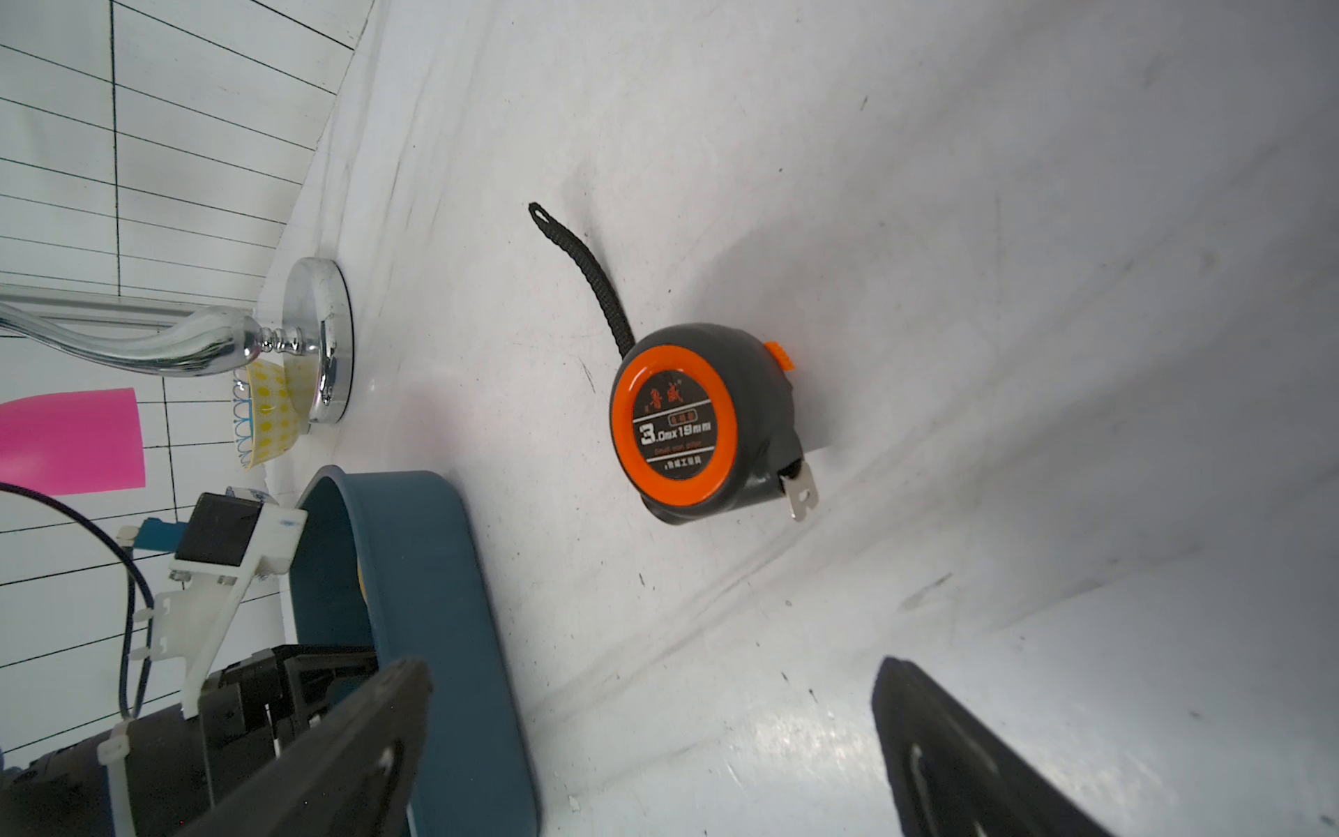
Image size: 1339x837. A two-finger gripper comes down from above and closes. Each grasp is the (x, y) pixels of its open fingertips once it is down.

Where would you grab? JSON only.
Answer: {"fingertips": [[710, 299], [739, 549]]}

